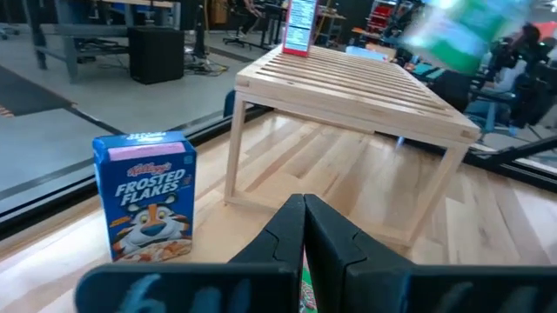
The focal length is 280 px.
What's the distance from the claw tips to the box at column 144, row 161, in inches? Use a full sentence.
The gap from the gripper tips to the box at column 144, row 161 is around 6.1 inches.
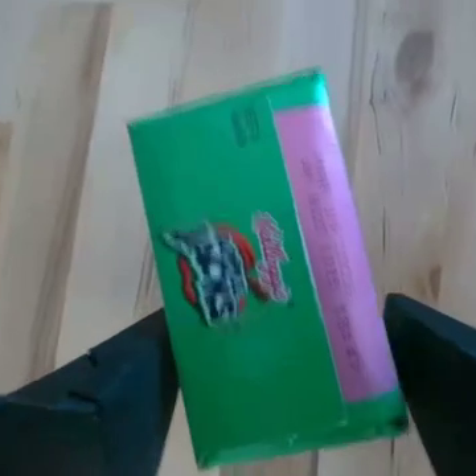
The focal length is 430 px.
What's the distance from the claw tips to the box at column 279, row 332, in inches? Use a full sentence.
The gap from the gripper tips to the box at column 279, row 332 is around 1.2 inches.
